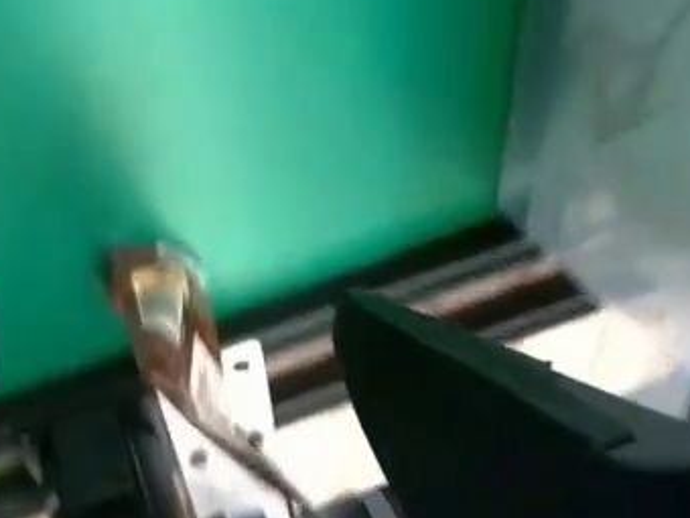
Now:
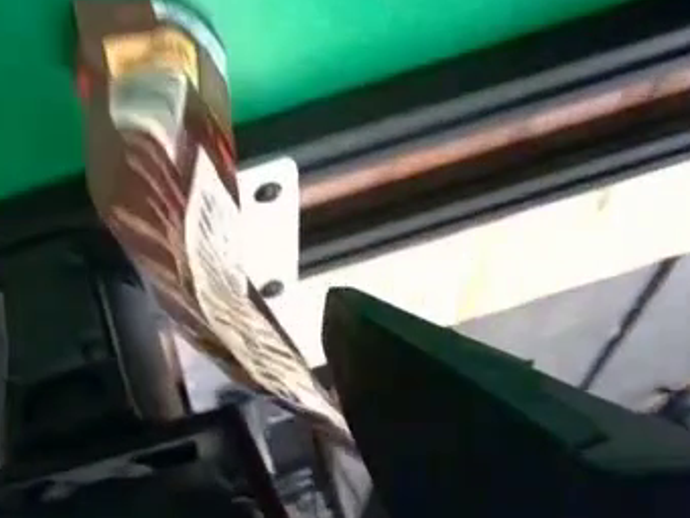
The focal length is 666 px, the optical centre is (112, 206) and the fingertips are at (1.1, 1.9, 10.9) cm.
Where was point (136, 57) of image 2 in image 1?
[150, 280]
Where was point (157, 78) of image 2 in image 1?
[165, 292]
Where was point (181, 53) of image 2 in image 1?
[178, 276]
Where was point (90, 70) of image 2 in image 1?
[121, 289]
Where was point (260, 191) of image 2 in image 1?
[237, 365]
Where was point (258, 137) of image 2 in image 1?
[232, 328]
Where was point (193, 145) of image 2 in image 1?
[190, 333]
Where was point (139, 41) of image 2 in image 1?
[147, 275]
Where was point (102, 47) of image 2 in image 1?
[128, 275]
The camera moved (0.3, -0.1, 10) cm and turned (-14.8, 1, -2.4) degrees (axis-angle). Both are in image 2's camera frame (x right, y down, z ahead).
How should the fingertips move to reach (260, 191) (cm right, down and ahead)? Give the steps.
In image 1: (237, 365)
Lens distortion: small
Without the rotation = (237, 365) rotated by (14.8, -1, 2.4) degrees = (219, 195)
Parallax in x = 219 - 260 = -41 px
Pixels from centre = 219 - 112 = 107 px
Depth = (focal length · move right - pixels from centre · move ahead) / parallax = (666 · 0.3 - 107 · 10) / (-41) = (199.8 - 1070) / (-41) = -870.2 / (-41) = 21.2 cm
Right of the camera = (x - centre x) · depth / focal length = (260 - 112) · 21.2 / 666 = 4.7 cm
Down from the camera = (y - centre y) · depth / focal length = (191 - 206) · 21.2 / 666 = -0.5 cm
Offset = (right, down, depth) - fingertips = (4.7, -0.5, 21.2) - (1.1, 1.9, 10.9) = (3.6, -2.4, 10.3) cm
Is that point where the fingertips would close? no
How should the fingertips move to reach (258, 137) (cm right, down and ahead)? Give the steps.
In image 1: (232, 328)
Lens distortion: small
Without the rotation = (232, 328) rotated by (14.8, -1, 2.4) degrees = (217, 159)
Parallax in x = 217 - 258 = -41 px
Pixels from centre = 217 - 112 = 105 px
Depth = (focal length · move right - pixels from centre · move ahead) / parallax = (666 · 0.3 - 105 · 10) / (-41) = (199.8 - 1050) / (-41) = -850.2 / (-41) = 20.7 cm
Right of the camera = (x - centre x) · depth / focal length = (258 - 112) · 20.7 / 666 = 4.5 cm
Down from the camera = (y - centre y) · depth / focal length = (137 - 206) · 20.7 / 666 = -2.1 cm
Offset = (right, down, depth) - fingertips = (4.5, -2.1, 20.7) - (1.1, 1.9, 10.9) = (3.4, -4.0, 9.8) cm
Is that point where the fingertips would close? no
